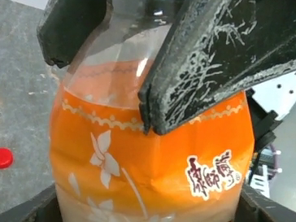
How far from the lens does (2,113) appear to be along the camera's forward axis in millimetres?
537

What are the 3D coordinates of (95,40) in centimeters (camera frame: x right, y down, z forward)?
(-1.5, -2.0, 9.2)

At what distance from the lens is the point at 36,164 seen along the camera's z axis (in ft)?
1.623

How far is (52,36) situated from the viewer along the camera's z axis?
96 millimetres

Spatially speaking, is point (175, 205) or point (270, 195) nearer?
point (175, 205)

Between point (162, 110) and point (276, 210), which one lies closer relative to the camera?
point (162, 110)

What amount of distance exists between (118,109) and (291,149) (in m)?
0.634

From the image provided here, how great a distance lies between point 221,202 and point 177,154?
2.3 centimetres

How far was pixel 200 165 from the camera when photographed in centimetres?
8.7

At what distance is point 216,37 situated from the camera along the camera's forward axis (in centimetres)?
7.0

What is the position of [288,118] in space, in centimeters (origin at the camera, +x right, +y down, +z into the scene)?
(30.6, 1.6, 68.6)

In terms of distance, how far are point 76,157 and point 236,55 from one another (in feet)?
0.162

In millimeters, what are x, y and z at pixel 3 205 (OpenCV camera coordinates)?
(-206, 135, 445)

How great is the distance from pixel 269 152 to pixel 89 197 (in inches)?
22.26

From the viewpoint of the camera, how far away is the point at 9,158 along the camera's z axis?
480 mm

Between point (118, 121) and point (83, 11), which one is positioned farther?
point (83, 11)

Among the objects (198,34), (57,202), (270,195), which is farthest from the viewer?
(270,195)

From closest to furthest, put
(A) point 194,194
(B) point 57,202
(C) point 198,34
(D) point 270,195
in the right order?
(C) point 198,34 < (A) point 194,194 < (B) point 57,202 < (D) point 270,195

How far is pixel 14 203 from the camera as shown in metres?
0.450

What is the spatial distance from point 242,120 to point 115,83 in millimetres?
40

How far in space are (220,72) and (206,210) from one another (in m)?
0.040

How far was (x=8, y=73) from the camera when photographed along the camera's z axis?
59.2 cm

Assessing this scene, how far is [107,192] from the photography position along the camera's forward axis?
85 mm
